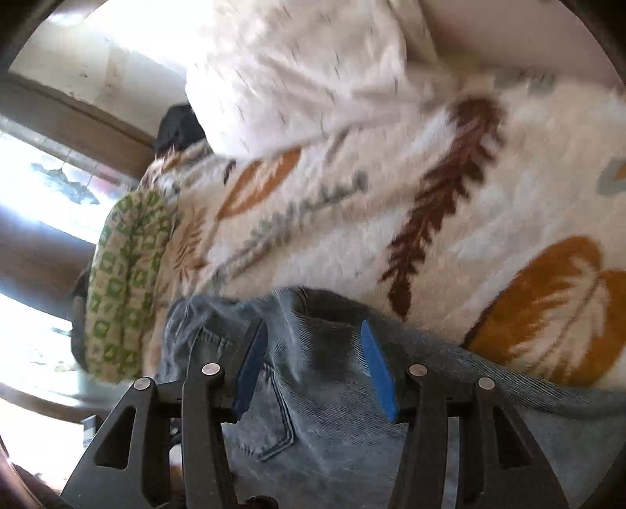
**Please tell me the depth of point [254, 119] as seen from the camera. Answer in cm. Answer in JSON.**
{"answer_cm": 24.0}

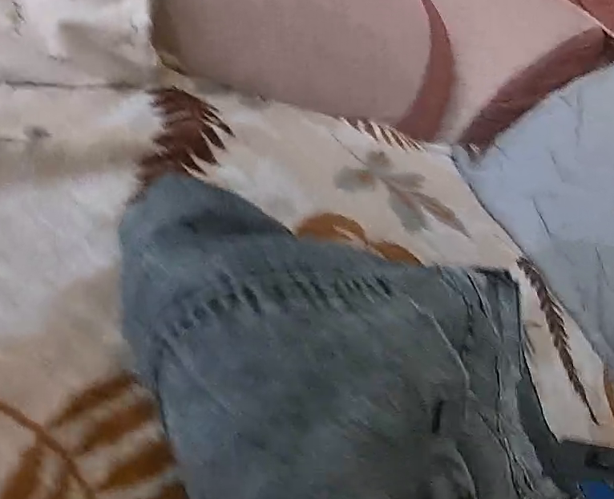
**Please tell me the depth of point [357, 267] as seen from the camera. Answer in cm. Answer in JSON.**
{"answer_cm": 16.3}

